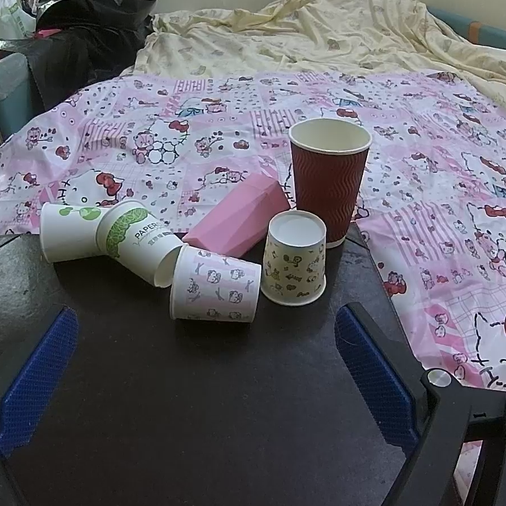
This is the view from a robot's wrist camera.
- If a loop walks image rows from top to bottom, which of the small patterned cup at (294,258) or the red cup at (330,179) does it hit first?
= the red cup
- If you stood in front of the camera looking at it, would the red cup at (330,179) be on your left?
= yes
